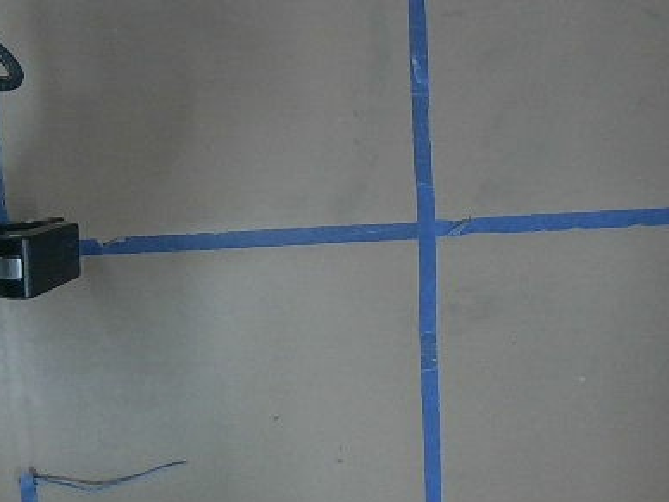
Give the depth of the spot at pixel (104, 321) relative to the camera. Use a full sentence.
Judging by eye, the spot at pixel (104, 321) is 47.1 centimeters from the camera.
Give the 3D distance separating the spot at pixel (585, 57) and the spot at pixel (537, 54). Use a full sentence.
The straight-line distance between the spot at pixel (585, 57) and the spot at pixel (537, 54) is 2.7 centimeters.
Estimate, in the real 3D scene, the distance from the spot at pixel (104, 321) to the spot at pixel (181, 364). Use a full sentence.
A string stretched from the spot at pixel (104, 321) to the spot at pixel (181, 364) would measure 5.2 centimeters.
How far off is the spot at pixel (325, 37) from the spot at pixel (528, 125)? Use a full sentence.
The spot at pixel (325, 37) lies at a distance from the spot at pixel (528, 125) of about 12.5 centimeters.
